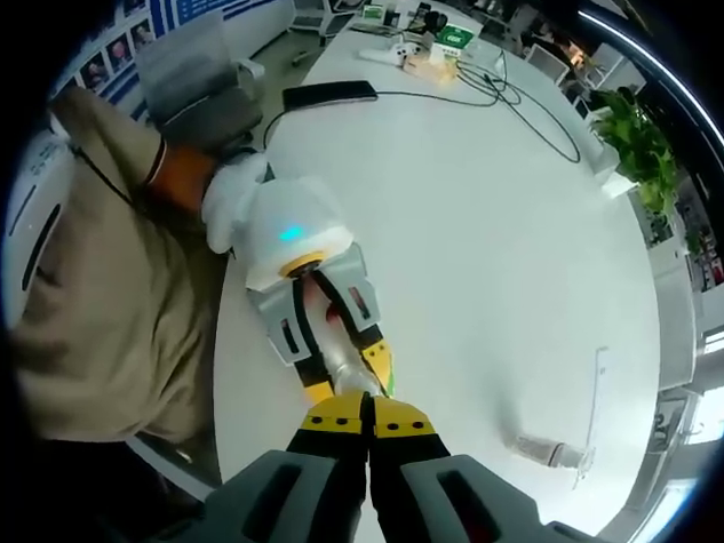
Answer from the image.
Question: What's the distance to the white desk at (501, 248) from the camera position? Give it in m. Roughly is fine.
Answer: 0.28 meters

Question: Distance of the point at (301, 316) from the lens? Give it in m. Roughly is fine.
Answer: 0.17 meters

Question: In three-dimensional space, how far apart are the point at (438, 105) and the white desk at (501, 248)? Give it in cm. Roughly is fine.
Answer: 31 centimeters

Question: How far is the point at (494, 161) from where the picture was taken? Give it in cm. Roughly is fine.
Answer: 34 centimeters

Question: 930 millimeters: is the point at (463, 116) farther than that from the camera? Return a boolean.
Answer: false

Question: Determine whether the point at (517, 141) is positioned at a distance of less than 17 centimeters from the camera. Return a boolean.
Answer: false

